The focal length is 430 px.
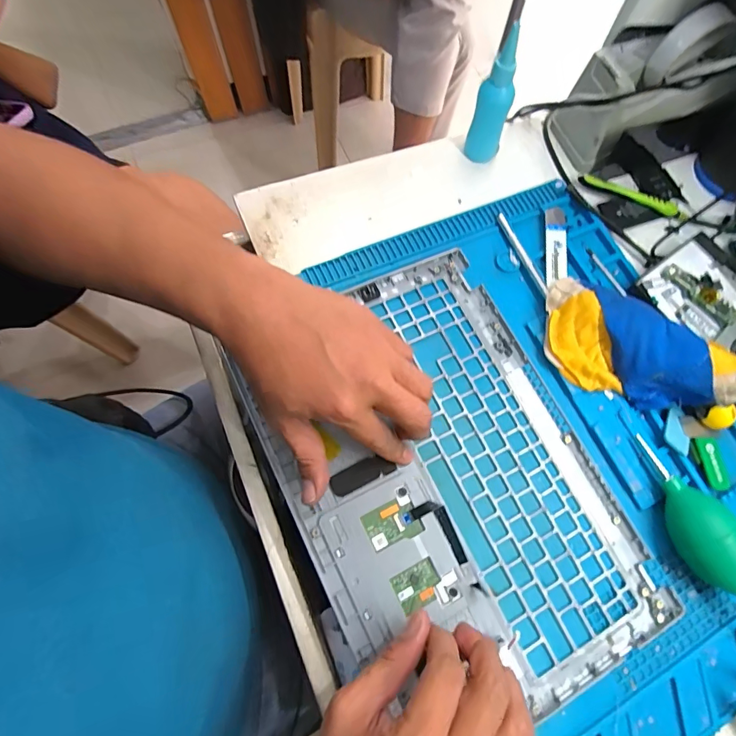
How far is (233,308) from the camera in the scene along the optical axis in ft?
0.901

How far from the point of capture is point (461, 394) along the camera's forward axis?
36.6 cm

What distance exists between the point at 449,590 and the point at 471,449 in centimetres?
11.0

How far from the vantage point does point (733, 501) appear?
1.076ft

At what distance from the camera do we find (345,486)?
33.7cm

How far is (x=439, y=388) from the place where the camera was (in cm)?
36.8

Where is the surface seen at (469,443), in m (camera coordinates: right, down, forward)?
(0.088, 0.065, 0.351)

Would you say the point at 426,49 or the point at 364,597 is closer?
the point at 364,597

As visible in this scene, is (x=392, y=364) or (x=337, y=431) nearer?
(x=392, y=364)

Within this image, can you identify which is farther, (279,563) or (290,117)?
(290,117)

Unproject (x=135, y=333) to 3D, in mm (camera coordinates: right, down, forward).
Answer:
(-603, -84, 1204)

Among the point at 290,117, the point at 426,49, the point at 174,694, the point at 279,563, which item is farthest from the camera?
the point at 290,117

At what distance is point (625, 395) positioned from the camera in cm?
35.8

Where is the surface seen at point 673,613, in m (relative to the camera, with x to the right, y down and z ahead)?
(0.238, 0.191, 0.298)

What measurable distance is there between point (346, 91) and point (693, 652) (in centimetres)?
172.3

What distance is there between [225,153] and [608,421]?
1.648 m

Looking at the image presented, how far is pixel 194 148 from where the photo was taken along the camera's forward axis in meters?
1.595

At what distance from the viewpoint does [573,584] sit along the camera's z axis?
31.1 cm

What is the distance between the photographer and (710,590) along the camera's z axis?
12.25 inches

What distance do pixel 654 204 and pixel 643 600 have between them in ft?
1.285

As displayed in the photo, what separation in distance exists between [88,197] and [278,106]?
4.751ft

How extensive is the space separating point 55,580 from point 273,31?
138.7cm

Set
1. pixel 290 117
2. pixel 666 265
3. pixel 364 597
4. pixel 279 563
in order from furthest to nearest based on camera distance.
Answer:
pixel 290 117 → pixel 666 265 → pixel 279 563 → pixel 364 597
